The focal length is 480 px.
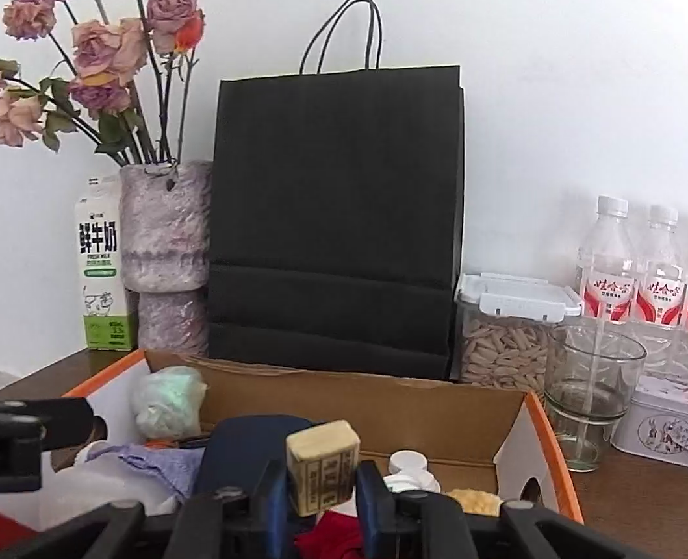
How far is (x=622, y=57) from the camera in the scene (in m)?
0.438

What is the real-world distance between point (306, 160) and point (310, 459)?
1.239 feet

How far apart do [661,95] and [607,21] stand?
0.102 metres

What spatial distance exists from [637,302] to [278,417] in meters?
0.386

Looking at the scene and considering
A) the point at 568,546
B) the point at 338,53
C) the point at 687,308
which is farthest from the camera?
the point at 338,53

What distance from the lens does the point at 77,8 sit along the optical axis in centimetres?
61.6

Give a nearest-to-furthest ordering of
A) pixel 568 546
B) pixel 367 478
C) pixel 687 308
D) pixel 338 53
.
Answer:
pixel 568 546, pixel 367 478, pixel 687 308, pixel 338 53

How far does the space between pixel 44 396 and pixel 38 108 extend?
33.6 cm

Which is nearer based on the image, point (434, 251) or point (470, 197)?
point (434, 251)

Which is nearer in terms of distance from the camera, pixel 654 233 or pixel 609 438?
pixel 609 438

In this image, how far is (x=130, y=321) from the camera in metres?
0.599

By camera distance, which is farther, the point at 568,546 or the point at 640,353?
the point at 640,353

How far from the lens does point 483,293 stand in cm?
41.9

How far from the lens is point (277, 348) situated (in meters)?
0.499

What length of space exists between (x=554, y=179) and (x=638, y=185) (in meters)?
0.100

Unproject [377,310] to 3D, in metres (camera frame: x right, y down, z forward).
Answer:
(0.032, 0.029, 0.458)

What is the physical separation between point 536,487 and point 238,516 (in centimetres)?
23.2

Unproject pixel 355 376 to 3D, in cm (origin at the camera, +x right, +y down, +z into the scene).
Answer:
(0.9, 7.5, 36.8)

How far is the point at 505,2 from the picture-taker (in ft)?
1.533

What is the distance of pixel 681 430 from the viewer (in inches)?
13.80

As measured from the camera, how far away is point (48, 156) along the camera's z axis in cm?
70.8

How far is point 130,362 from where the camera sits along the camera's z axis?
381 mm

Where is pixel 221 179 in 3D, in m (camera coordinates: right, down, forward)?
(-0.126, -0.108, 0.491)
